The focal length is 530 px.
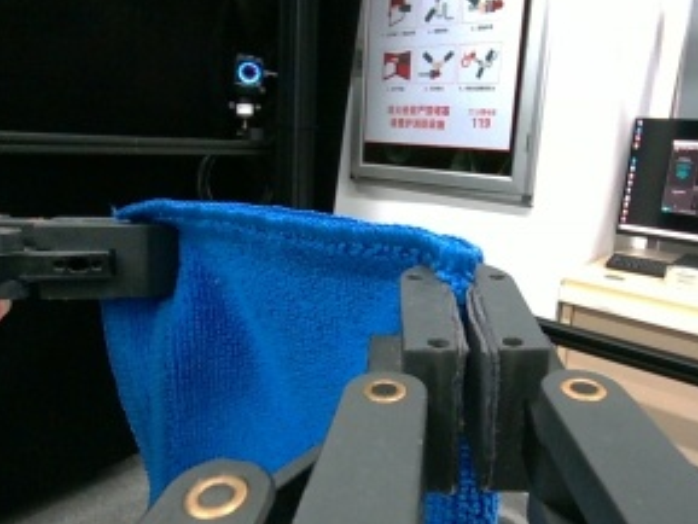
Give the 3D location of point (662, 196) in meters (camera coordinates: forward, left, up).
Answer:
(1.500, -0.953, 0.199)

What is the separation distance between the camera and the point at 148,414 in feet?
0.649

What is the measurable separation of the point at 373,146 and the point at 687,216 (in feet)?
3.212

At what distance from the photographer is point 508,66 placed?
4.364 ft

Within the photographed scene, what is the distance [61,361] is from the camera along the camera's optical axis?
144.6 centimetres

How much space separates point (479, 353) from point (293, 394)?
0.094 m

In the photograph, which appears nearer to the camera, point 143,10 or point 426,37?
point 143,10

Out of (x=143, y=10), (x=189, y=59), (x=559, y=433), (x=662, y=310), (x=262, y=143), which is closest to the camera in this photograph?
(x=559, y=433)

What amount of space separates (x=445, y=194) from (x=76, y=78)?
956 mm

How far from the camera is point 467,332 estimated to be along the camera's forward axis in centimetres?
9.2

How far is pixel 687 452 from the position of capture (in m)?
1.200

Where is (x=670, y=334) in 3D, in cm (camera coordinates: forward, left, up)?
(115.2, -75.4, -17.0)

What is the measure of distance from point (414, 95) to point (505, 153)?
1.148ft

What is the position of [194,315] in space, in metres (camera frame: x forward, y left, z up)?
(0.182, 0.051, -0.018)

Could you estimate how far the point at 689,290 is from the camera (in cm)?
121.7

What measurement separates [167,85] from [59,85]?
248mm

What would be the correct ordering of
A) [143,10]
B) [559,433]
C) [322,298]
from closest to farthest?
[559,433] < [322,298] < [143,10]

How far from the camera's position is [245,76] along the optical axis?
57.43 inches

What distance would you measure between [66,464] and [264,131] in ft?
3.549

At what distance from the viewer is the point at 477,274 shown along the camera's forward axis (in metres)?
0.108

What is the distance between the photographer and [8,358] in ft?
4.444

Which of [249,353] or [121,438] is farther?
[121,438]
